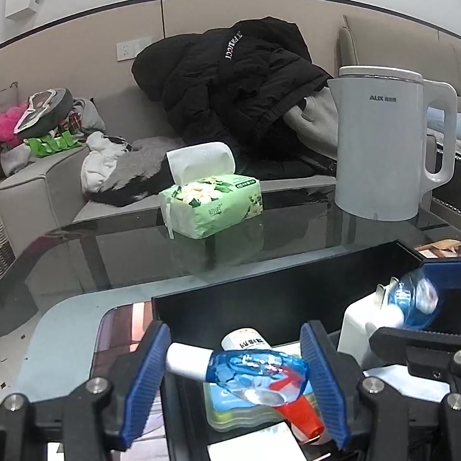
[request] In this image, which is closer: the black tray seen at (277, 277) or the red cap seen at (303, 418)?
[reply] red cap
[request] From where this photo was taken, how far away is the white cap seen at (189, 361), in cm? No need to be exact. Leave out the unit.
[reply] 11
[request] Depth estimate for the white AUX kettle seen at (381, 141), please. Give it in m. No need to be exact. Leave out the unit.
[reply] 0.36
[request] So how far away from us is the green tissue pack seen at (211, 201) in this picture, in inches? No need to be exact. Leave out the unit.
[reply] 14
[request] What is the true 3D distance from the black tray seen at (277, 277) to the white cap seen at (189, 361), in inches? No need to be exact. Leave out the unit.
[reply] 3
